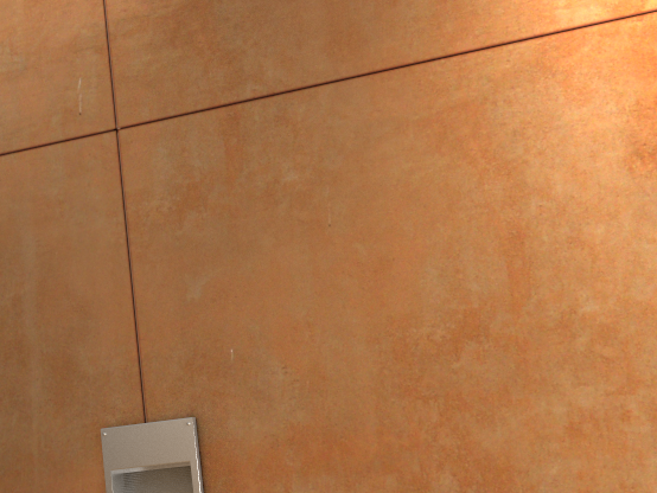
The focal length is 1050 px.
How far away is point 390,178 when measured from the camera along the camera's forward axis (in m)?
2.23

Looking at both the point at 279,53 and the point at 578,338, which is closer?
the point at 578,338

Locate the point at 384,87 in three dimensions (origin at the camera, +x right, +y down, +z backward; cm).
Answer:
(12, -34, -226)

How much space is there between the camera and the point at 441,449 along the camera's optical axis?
2140 mm

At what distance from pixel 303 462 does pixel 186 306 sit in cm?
42

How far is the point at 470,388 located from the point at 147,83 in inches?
39.2

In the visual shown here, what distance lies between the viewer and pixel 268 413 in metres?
2.24

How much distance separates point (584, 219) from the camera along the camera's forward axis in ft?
6.98

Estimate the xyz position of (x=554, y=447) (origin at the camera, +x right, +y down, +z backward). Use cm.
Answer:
(43, 39, -209)

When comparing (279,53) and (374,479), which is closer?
(374,479)

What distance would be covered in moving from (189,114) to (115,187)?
0.79 ft

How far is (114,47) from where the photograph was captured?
95.8 inches

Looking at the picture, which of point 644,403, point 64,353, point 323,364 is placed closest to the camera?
point 644,403

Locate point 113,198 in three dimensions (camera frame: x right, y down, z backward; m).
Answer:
(-0.50, -0.11, -2.39)

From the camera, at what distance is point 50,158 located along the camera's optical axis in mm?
2441

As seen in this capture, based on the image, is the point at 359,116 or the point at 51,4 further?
the point at 51,4

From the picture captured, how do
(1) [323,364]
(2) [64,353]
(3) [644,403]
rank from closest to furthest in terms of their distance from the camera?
(3) [644,403], (1) [323,364], (2) [64,353]

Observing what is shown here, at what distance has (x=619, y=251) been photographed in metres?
2.10

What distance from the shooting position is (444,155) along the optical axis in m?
2.21

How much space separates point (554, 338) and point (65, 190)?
3.74 ft

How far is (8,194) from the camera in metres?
2.46

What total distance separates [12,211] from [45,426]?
511 millimetres

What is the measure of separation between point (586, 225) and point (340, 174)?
20.1 inches
